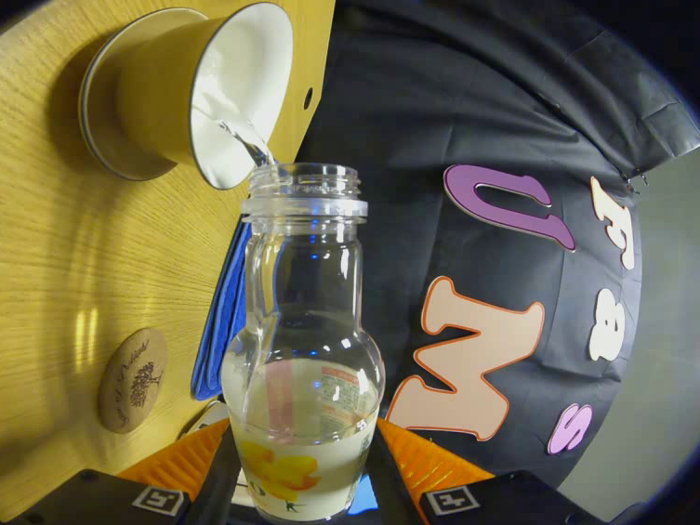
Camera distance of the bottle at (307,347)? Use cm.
8.9
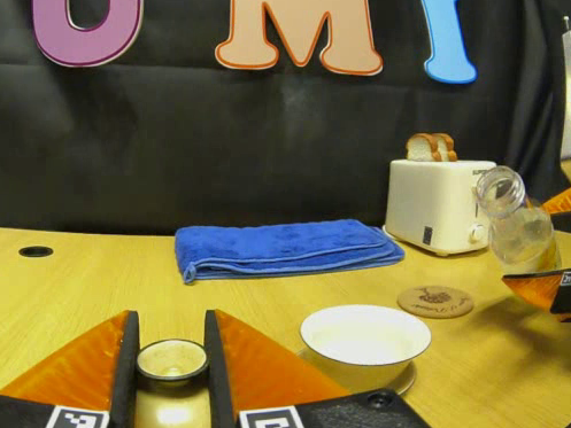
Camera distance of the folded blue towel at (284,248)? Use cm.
55.2
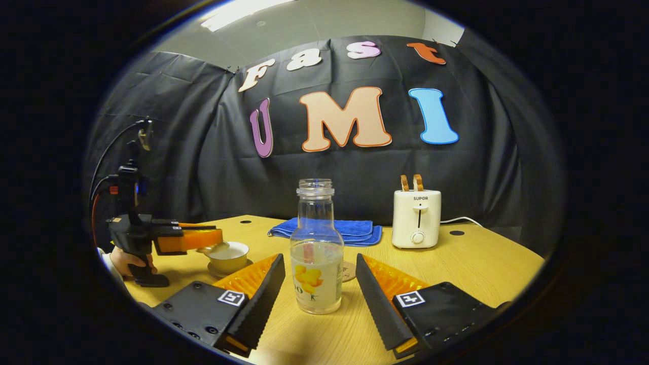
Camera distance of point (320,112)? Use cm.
66.8
